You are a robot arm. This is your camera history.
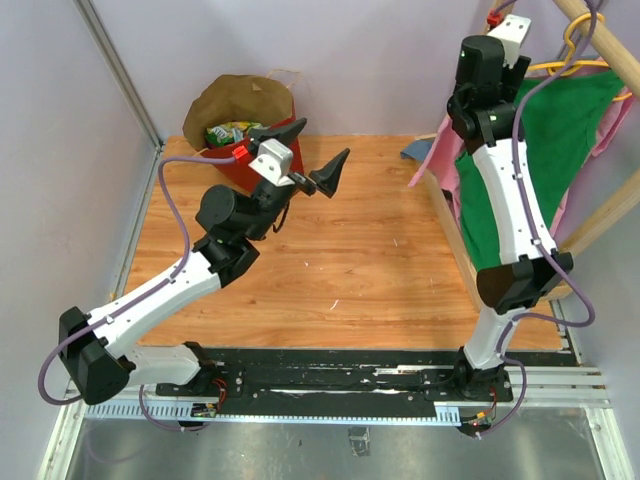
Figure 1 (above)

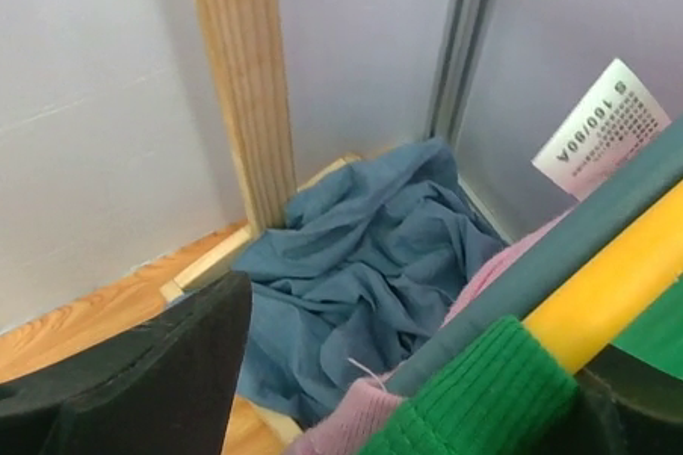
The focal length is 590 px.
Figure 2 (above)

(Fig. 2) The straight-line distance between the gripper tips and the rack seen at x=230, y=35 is 24.1 centimeters.
